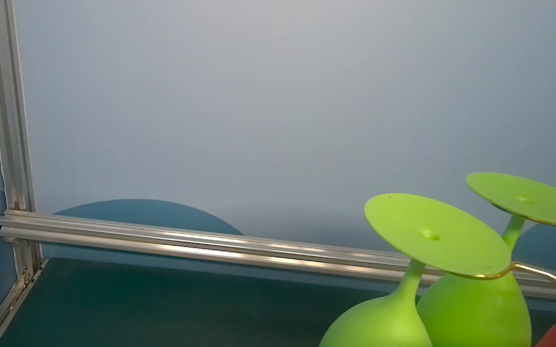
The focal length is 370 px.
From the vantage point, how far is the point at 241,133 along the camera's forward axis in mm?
546

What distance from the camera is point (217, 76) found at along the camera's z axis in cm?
50.5

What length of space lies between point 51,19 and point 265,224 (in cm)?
42.5

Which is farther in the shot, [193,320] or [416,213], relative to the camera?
[193,320]

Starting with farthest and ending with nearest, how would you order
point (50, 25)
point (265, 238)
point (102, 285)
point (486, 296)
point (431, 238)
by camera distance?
point (265, 238)
point (102, 285)
point (50, 25)
point (486, 296)
point (431, 238)

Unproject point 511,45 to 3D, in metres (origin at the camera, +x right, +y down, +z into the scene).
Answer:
(0.280, -0.151, 0.546)

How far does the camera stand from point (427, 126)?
0.58 meters

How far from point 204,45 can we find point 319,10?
0.495 ft

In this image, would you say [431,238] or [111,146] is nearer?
[431,238]

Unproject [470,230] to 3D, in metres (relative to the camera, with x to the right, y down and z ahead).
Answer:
(0.104, 0.030, 0.245)

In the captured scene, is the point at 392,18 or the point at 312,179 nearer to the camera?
the point at 392,18

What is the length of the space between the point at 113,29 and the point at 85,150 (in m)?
0.18

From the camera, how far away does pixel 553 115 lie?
0.59 meters

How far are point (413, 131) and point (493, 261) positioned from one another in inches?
14.76

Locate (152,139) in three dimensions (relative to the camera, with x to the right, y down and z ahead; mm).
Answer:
(-191, -46, 529)

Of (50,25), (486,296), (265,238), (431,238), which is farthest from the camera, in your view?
(265,238)

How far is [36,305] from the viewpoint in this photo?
1.508 ft

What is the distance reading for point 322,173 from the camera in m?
0.59

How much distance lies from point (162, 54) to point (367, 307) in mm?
382

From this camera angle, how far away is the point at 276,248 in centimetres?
57.3

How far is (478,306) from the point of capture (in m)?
0.32

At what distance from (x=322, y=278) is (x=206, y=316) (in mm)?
210

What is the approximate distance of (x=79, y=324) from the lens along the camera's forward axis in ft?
1.50
